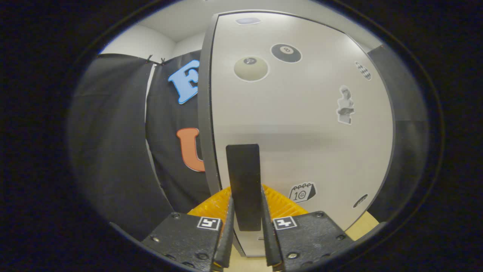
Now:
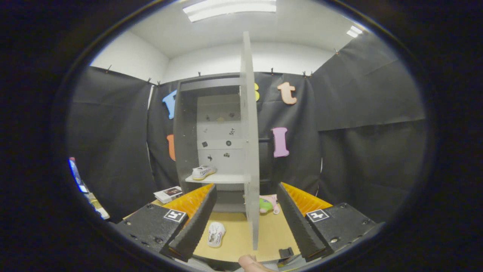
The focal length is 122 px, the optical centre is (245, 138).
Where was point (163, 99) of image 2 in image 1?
[170, 78]
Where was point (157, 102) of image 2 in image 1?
[161, 84]
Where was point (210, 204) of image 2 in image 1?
on the gripper
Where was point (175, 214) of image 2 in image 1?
on the gripper
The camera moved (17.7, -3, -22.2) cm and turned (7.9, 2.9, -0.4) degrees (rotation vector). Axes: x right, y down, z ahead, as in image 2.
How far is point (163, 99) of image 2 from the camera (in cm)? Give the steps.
Same point in image 1: (170, 78)
Lens distortion: too large to triangulate
Estimated depth ≈ 103.1 cm
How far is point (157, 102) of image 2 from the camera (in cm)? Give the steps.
Same point in image 1: (161, 84)
Lens distortion: too large to triangulate
Estimated depth ≈ 102.0 cm
